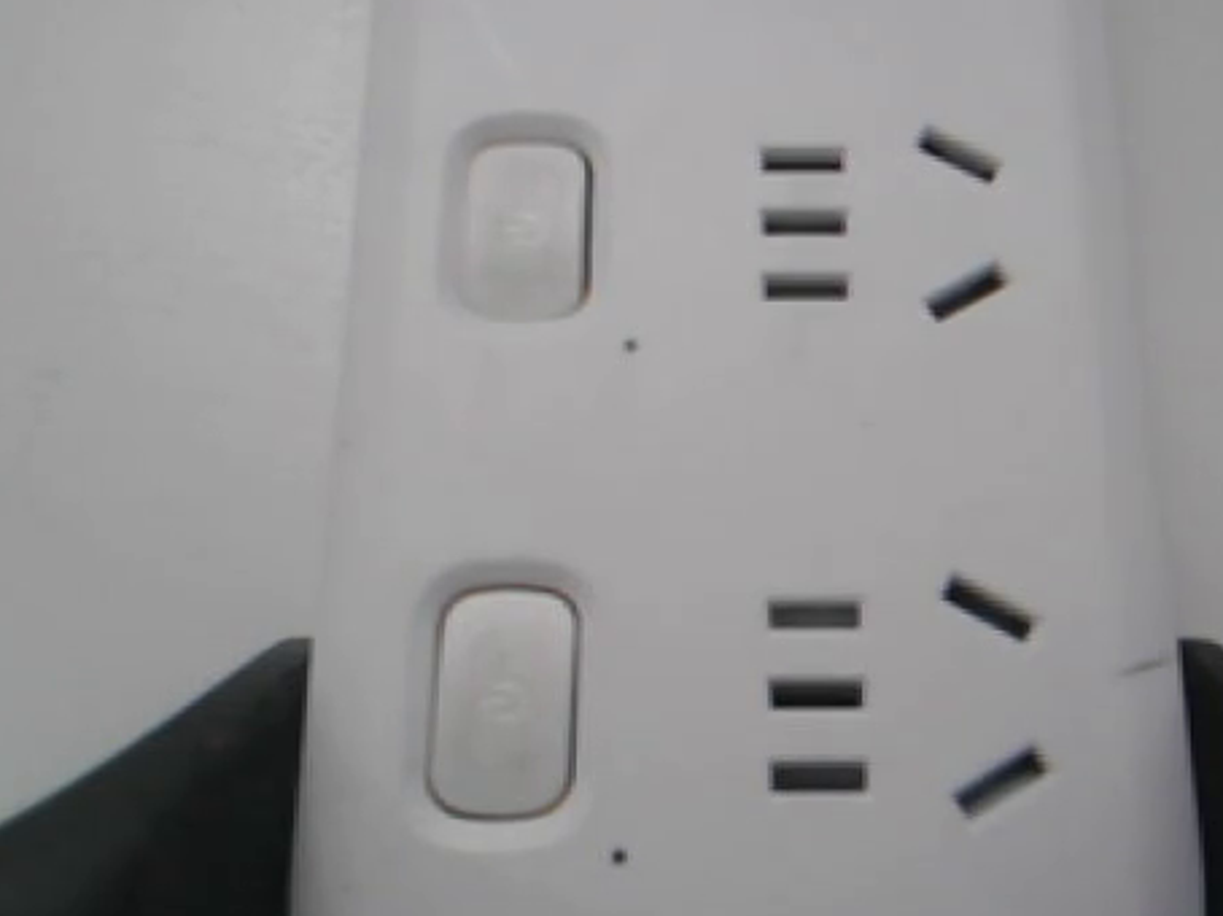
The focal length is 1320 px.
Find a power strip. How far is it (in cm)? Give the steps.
Position in the image: (750, 766)
Opposite edges: (338, 495), (1148, 495)
Size in the image = 1148 − 338 = 810 px
Real size ≈ 7.0 cm
Distance = focal length × real size ÷ size in the image = 1320 × 7.0 ÷ 810 = 11.4 cm
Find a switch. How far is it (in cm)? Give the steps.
Position in the image: (510, 642)
Opposite edges: (498, 818), (508, 589)
Size in the image = √((508 − 498)² + (818 − 589)²) = 229 px
Real size ≈ 1.8 cm
Distance = focal length × real size ÷ size in the image = 1320 × 1.8 ÷ 229 = 10.4 cm
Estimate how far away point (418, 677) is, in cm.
10.8
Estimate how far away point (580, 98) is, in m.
0.13
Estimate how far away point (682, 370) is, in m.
0.12
